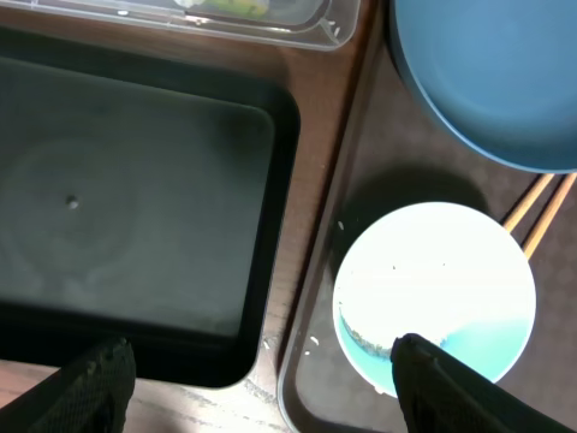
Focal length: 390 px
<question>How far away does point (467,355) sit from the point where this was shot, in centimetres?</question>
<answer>27.0 centimetres</answer>
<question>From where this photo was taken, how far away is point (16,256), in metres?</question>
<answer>0.250 metres</answer>
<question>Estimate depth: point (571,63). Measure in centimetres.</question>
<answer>28.9 centimetres</answer>
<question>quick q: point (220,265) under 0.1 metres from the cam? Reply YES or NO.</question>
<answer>NO</answer>
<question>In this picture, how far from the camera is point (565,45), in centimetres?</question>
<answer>28.9 centimetres</answer>
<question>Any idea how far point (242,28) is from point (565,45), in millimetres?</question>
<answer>228 millimetres</answer>
